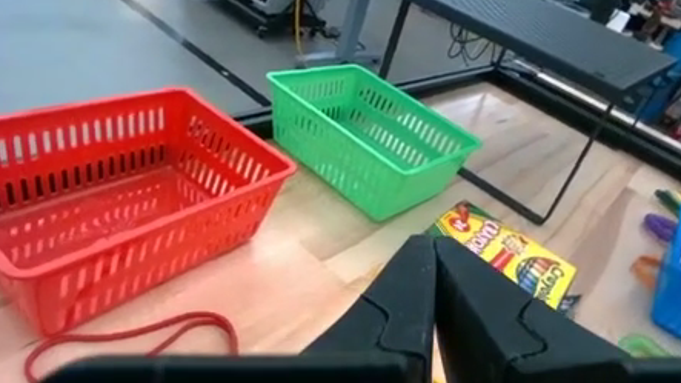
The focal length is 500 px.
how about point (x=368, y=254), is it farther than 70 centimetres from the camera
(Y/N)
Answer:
N
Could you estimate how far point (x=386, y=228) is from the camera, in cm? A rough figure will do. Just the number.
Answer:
37
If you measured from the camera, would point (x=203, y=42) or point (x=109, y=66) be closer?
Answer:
point (x=109, y=66)
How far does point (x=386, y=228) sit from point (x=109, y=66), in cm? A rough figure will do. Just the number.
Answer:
219
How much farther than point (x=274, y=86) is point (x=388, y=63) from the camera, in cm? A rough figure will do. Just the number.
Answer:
11
